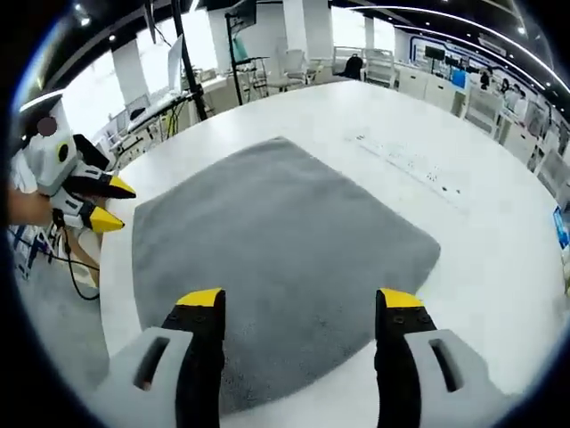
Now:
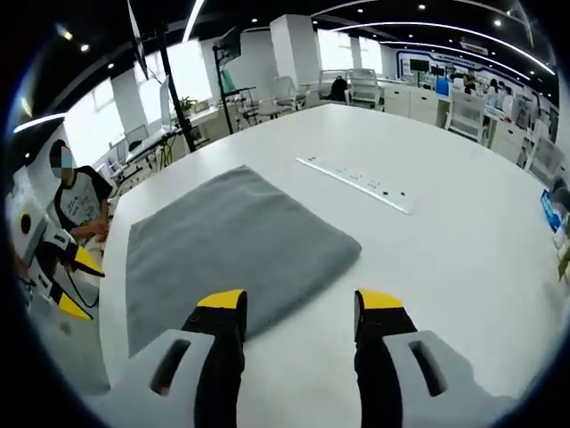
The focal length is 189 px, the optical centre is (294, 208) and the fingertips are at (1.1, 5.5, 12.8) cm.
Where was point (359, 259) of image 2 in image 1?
[437, 259]
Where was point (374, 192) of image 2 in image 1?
[433, 186]
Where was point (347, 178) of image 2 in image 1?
[405, 166]
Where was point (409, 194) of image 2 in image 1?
[463, 191]
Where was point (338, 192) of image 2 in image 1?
[397, 180]
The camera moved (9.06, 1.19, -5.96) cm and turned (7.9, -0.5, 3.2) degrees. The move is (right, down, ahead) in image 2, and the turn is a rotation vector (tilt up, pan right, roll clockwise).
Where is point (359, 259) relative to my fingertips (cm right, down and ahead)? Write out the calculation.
In image 1: (437, 259)
Lens distortion: too large to triangulate
Depth ≈ 21.8 cm
Right of the camera ≈ 8.1 cm
Down from the camera ≈ 6.3 cm
Offset = (right, down, depth) − fingertips = (8.1, 6.3, 21.8) − (1.1, 5.5, 12.8) = (7.0, 0.8, 9.0) cm
Between the fingers? no
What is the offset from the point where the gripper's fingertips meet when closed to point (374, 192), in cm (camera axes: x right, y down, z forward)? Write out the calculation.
In image 1: (433, 186)
Lens distortion: too large to triangulate
Depth ≈ 31.1 cm
Right of the camera ≈ 14.0 cm
Down from the camera ≈ -2.9 cm
Offset = (right, down, depth) − fingertips = (14.0, -2.9, 31.1) − (1.1, 5.5, 12.8) = (12.9, -8.4, 18.3) cm
Between the fingers? no
